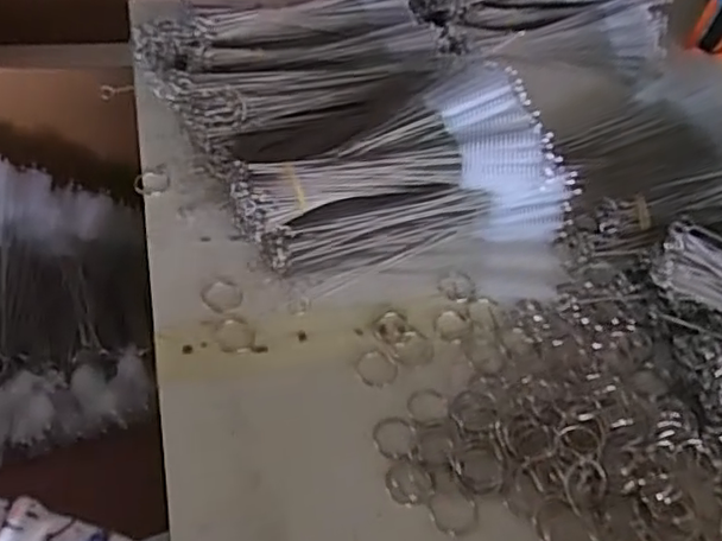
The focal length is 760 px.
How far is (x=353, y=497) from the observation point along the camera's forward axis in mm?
388

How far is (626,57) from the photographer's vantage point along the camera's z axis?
26.85 inches

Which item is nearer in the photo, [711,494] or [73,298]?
[711,494]

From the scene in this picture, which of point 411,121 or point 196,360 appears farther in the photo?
point 411,121

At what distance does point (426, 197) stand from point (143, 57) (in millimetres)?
285

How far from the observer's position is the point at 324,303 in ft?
1.541

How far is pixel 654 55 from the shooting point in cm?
68.6

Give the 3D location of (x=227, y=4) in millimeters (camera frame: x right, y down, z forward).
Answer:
(-113, -225, 643)

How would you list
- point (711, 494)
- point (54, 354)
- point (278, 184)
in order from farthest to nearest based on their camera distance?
1. point (54, 354)
2. point (278, 184)
3. point (711, 494)

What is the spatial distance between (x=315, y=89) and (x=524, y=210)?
193 mm

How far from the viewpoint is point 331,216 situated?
502 millimetres

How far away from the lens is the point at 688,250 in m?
0.440

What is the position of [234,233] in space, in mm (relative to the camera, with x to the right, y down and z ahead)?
(-85, -25, 511)

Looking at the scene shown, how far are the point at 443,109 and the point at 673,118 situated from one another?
0.764ft

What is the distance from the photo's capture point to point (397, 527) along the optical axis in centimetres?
37.9

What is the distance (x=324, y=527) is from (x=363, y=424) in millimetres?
63

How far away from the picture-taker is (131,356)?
2.434 feet

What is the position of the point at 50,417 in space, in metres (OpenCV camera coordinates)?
(-0.290, 0.137, 0.713)

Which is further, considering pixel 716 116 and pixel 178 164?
pixel 716 116

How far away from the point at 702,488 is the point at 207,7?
0.510 m

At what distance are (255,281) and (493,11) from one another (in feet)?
1.280

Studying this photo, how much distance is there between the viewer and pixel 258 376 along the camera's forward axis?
0.435 m

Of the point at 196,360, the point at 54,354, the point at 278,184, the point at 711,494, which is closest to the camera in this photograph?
the point at 711,494
